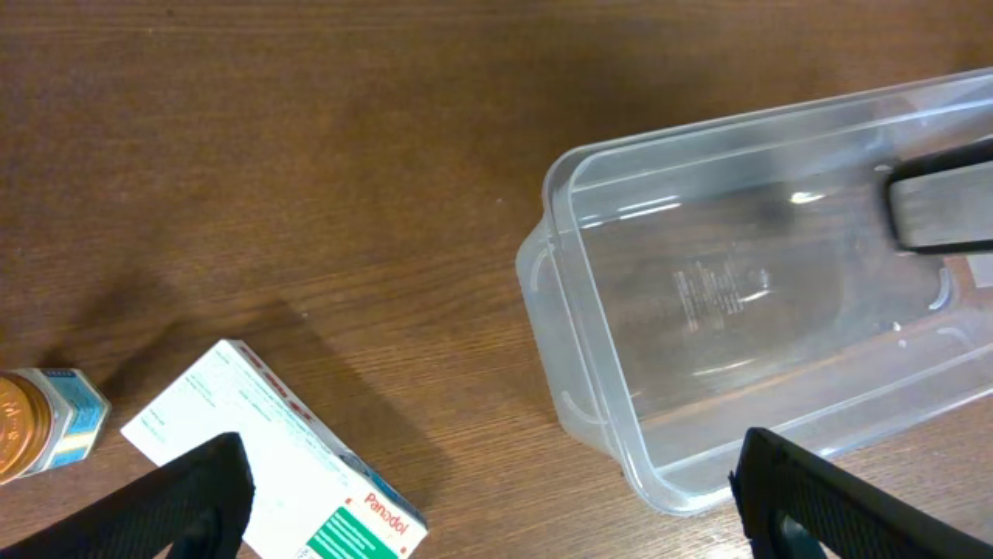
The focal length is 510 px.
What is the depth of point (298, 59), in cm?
27.0
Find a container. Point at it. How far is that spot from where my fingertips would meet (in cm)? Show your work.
Where the fingertips would meet: at (493, 459), depth: about 9.5 cm
Container: at (53, 406), depth: about 18.3 cm
Forward = object depth - fingertip depth = 18.3 - 9.5 = 8.8 cm
Right of the fingertips: about -16.3 cm
Down from the fingertips: about 1.2 cm
Total distance = sqrt(forward^2 + right^2 + down^2) = sqrt(8.8^2 + (-16.3)^2 + 1.2^2) = 18.6 cm
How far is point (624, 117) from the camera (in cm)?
30.7
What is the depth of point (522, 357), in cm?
26.5
